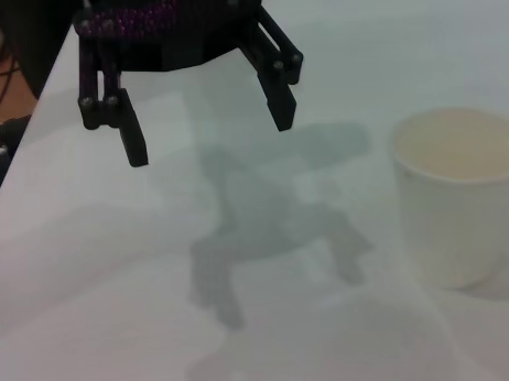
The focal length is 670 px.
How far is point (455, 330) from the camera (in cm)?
35.3
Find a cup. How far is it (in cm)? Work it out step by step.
Location: (463, 159)
Edge pixels: (463, 108), (463, 286)
Apparent size = 286 − 108 = 178 px
True size ≈ 9.9 cm
Distance = focal length × true size / apparent size = 670 × 9.9 / 178 = 37.3 cm
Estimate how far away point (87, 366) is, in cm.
34.0
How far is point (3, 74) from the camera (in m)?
2.281
